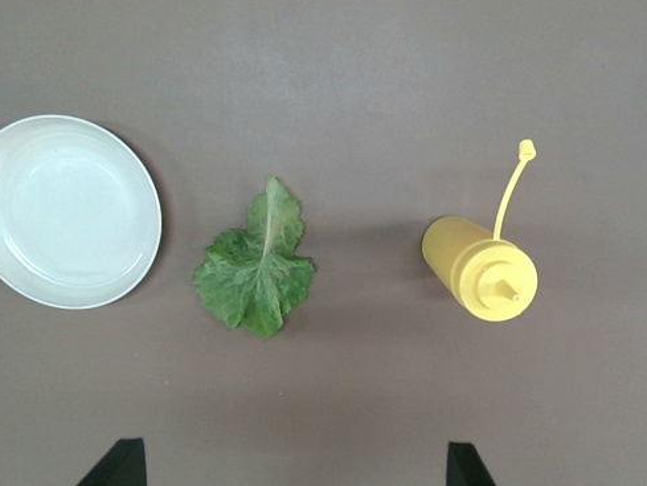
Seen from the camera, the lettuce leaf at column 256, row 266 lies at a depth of 55 cm.
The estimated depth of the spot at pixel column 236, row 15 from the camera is 51 cm.
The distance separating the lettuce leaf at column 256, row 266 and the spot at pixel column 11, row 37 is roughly 33 cm.
